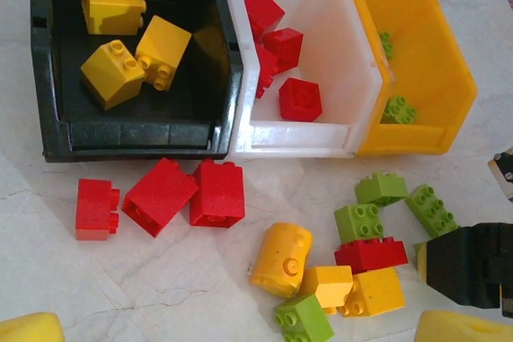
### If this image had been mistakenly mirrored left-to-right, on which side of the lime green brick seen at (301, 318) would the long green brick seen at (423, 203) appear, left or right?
Left

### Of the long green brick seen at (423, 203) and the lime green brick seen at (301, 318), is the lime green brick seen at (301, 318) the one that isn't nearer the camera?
No

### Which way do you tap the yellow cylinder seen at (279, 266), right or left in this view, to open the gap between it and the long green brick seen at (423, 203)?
Left

